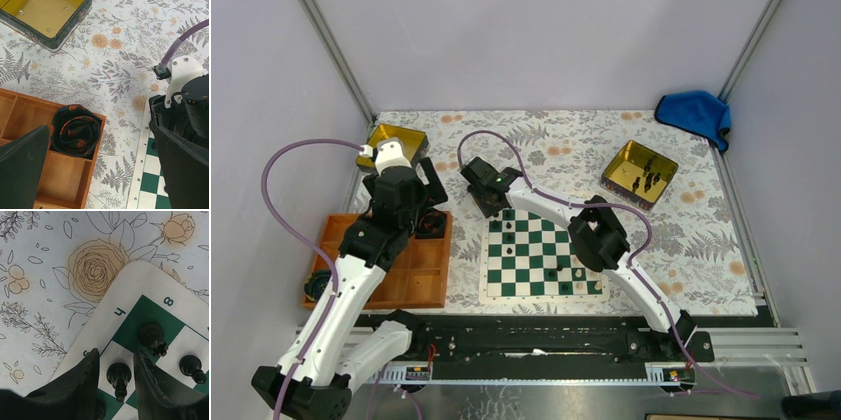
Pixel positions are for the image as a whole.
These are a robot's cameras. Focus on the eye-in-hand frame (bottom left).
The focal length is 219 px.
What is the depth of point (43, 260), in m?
0.14
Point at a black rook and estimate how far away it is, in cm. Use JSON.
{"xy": [152, 338], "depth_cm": 14.5}
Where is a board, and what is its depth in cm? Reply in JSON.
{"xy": [136, 277], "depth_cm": 13.9}
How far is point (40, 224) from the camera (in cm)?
12.9
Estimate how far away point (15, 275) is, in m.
0.14
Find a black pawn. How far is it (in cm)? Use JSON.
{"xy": [119, 377], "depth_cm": 15.1}
